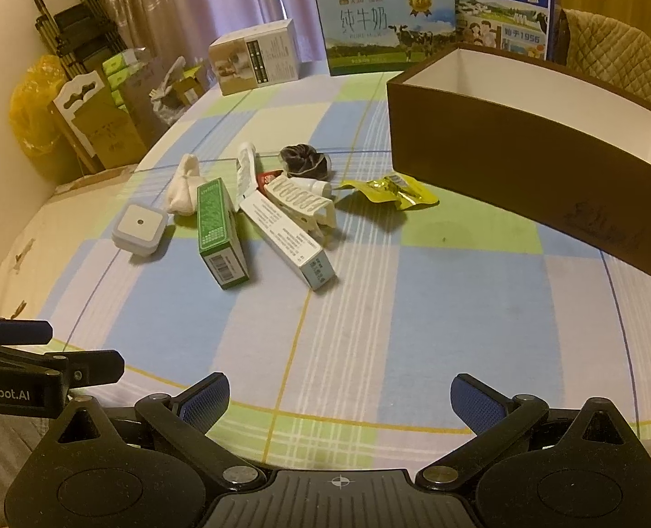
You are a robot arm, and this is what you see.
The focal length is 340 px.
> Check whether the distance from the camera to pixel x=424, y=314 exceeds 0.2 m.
Yes.
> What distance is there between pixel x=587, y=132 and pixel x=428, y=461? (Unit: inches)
20.2 in.
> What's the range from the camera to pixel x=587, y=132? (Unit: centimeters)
38.4 cm.
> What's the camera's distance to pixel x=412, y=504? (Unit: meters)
0.046 m.
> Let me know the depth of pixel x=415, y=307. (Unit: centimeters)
28.0 cm.
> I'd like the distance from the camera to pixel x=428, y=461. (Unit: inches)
7.8 in.
